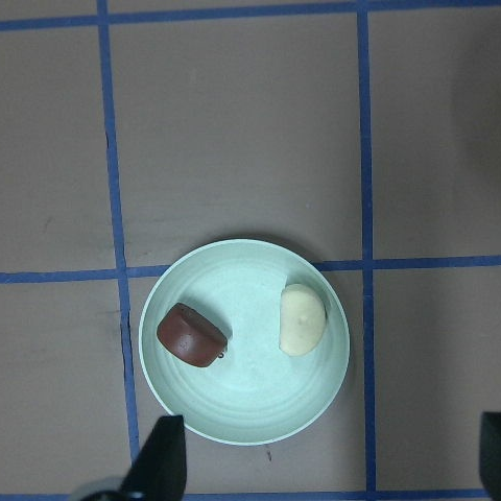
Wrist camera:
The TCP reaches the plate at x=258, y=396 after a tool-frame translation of 4.6 centimeters left, 12.0 centimeters down and 31.1 centimeters forward.
